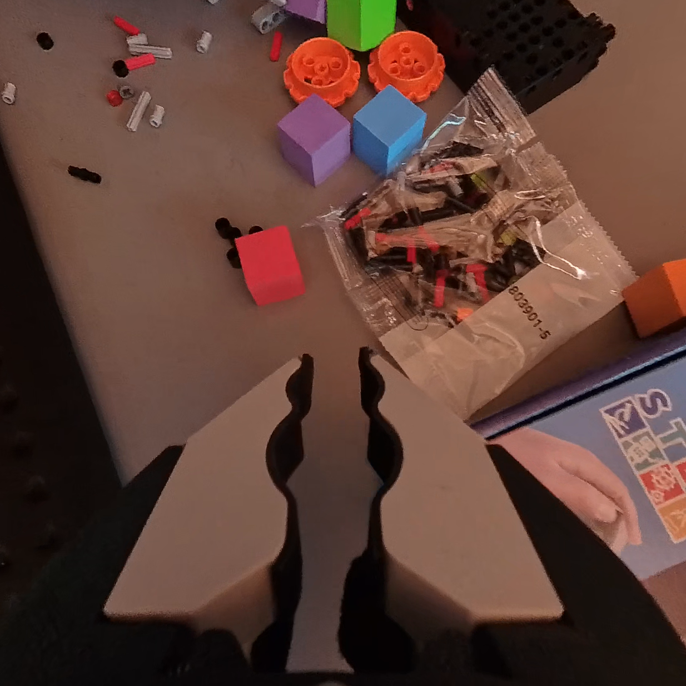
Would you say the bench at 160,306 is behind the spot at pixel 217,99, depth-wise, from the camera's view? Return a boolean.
false
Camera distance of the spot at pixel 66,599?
approximately 0.059m
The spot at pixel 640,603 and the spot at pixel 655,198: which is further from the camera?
the spot at pixel 655,198
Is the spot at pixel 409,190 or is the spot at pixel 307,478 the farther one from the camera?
the spot at pixel 409,190
